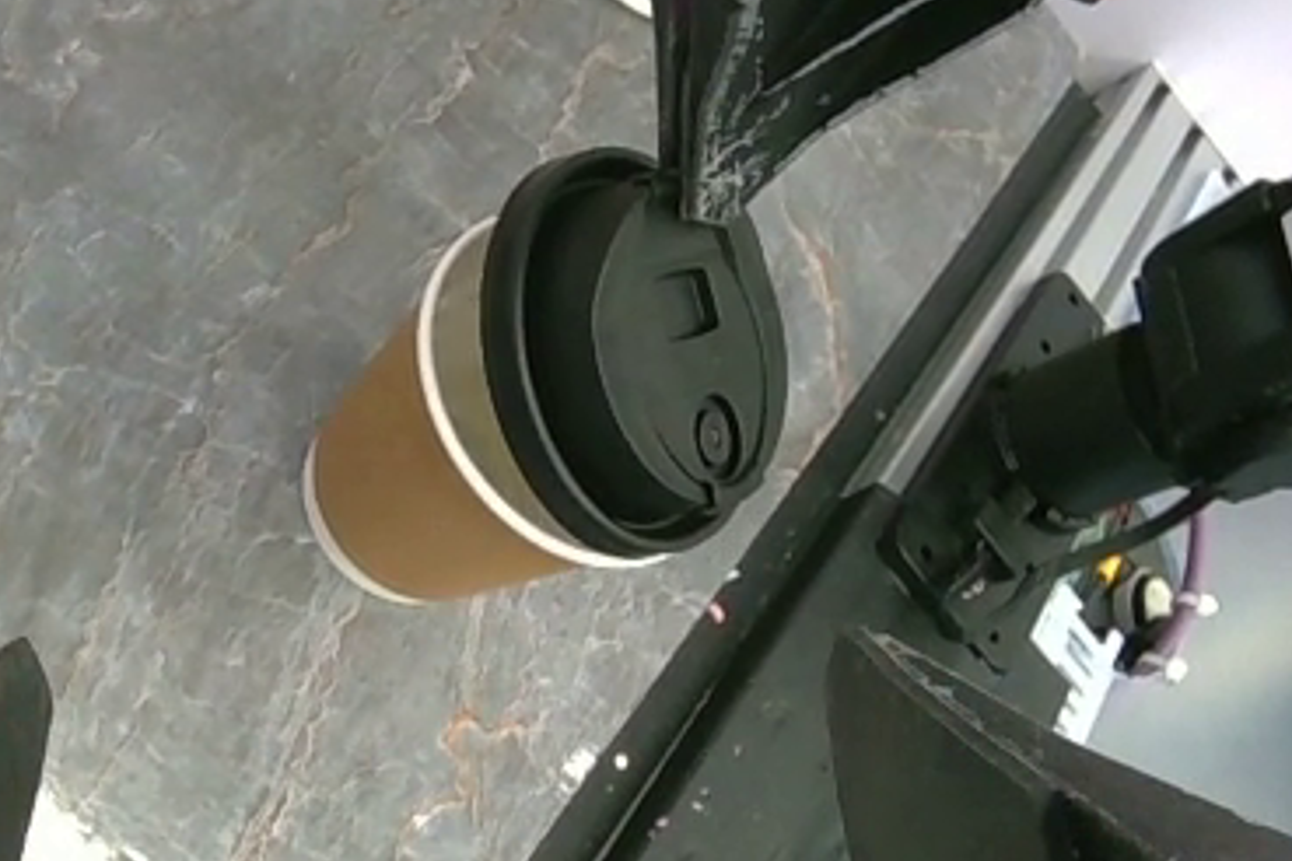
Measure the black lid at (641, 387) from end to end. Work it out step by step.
Real size ≈ 8.6 cm
Edge pixels: (594, 151), (674, 549)
Apparent size = √((674 - 594)² + (549 - 151)²) = 406 px
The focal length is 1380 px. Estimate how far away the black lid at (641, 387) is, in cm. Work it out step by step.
Distance from the camera = focal length × real size / apparent size = 1380 × 8.6 / 406 = 29.2 cm
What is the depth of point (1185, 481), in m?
0.474
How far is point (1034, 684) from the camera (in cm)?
50.9
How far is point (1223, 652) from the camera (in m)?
0.585
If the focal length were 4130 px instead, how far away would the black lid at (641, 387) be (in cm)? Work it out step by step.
Distance from the camera = focal length × real size / apparent size = 4130 × 8.6 / 406 = 87.5 cm
